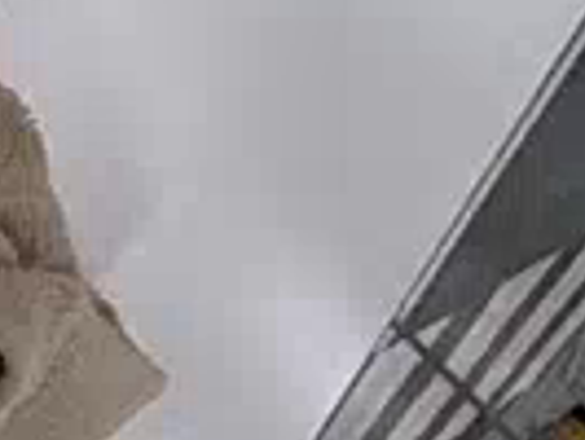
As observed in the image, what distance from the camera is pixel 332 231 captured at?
1.601 ft

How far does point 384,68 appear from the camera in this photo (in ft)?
1.329

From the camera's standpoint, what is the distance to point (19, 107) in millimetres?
241

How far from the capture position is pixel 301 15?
33.3cm

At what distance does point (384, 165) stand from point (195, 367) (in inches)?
5.43

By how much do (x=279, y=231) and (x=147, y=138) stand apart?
0.458ft

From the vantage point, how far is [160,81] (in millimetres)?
299

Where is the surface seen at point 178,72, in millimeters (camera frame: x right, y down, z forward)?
(-37, -47, 304)

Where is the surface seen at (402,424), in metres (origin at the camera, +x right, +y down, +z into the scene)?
(0.541, 1.071, 5.278)

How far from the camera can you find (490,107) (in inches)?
20.65

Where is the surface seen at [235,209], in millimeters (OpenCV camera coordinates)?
(-25, -5, 396)

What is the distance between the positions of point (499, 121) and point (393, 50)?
165 millimetres

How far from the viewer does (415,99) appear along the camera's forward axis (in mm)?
450

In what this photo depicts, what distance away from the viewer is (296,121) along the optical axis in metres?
0.383

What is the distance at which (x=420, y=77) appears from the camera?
0.437 meters
